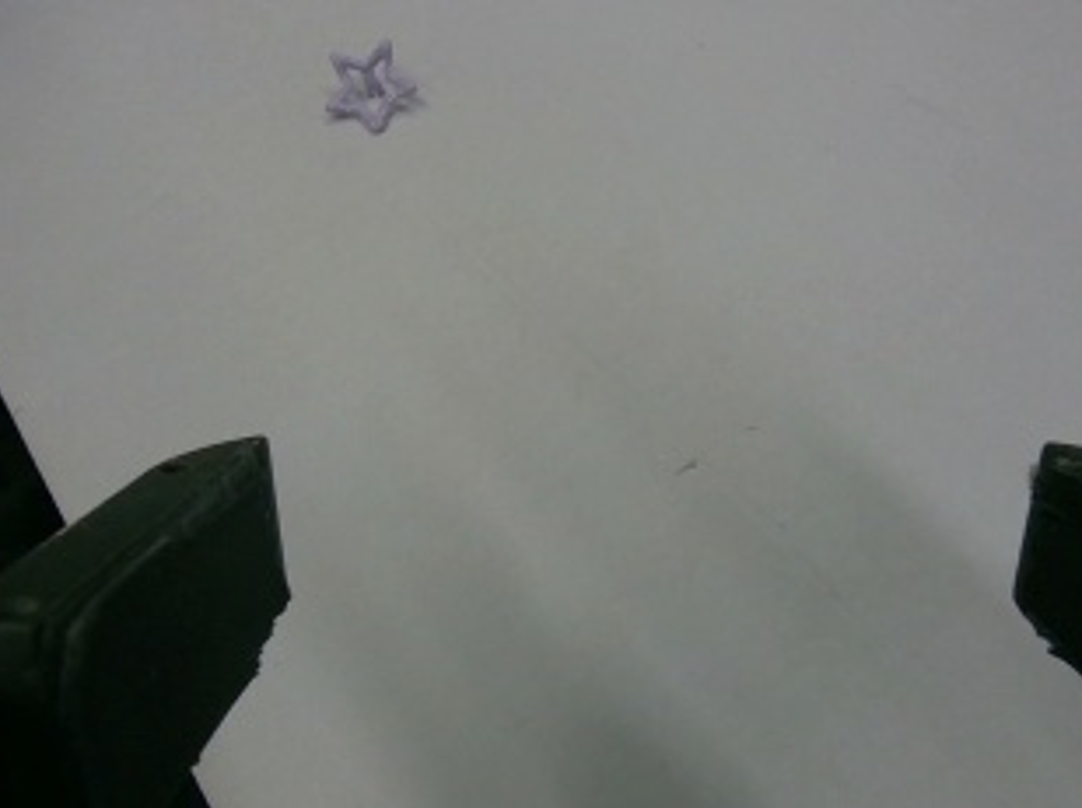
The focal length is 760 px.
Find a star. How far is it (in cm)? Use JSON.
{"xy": [372, 85], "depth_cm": 25.1}
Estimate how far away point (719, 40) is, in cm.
25.6
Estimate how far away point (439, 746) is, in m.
0.152
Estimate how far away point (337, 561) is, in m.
0.172
